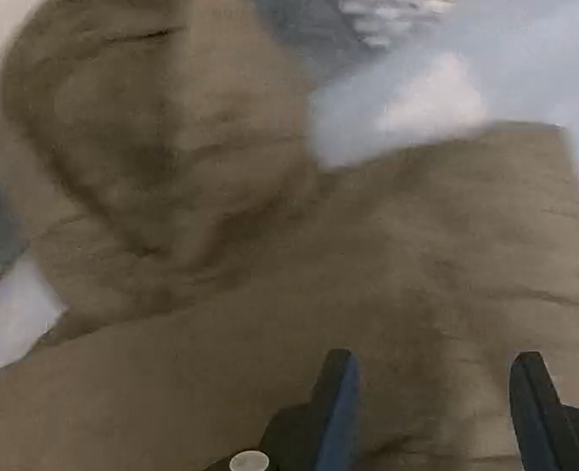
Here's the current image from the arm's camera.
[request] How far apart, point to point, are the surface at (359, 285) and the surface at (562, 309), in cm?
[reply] Roughly 8.7 cm.
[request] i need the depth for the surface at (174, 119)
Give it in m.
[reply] Roughly 0.338 m.
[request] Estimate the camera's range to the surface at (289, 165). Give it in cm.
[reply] Roughly 34.3 cm.
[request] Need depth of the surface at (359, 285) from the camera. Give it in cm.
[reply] Roughly 22.5 cm.
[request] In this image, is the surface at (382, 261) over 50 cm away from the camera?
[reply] No.
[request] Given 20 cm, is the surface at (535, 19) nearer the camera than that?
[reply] No.
